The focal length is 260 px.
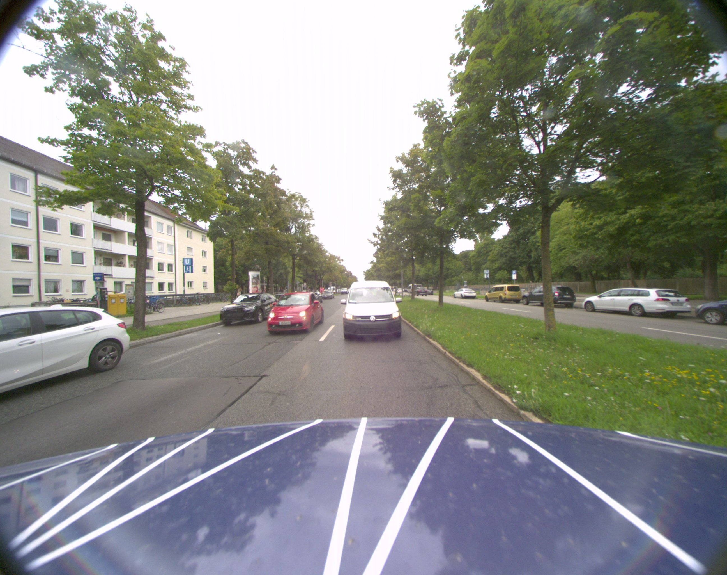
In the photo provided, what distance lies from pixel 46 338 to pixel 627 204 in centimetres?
1133

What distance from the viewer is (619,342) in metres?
6.04

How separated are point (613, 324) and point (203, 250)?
55.7 m

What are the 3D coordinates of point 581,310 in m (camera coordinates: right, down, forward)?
(14.79, 1.36, 17.47)

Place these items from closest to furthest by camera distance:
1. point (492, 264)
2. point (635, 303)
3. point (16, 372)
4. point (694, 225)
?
point (16, 372) → point (635, 303) → point (694, 225) → point (492, 264)

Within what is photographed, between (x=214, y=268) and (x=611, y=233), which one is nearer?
(x=611, y=233)

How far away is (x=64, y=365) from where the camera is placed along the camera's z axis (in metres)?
4.67

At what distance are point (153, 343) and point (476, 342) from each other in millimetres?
10326

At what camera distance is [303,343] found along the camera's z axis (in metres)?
8.17

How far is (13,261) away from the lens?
21.3m

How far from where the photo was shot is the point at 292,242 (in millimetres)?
22928

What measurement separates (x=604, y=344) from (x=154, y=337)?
13.7m

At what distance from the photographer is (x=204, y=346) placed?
8.38m

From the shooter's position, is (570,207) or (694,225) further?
(694,225)

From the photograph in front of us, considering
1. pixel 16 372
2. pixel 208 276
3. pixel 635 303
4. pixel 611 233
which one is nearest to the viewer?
pixel 16 372

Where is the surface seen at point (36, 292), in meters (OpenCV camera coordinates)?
(-29.32, 0.15, 22.82)

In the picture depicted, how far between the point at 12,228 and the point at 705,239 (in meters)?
51.4

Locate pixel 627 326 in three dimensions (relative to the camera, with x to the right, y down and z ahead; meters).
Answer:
(10.26, 1.42, 9.99)

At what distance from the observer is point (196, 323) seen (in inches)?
514

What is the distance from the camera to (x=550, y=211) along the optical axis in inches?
226

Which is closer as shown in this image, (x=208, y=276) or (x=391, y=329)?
(x=391, y=329)

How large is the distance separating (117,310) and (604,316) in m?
26.7

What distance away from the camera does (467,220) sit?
711cm
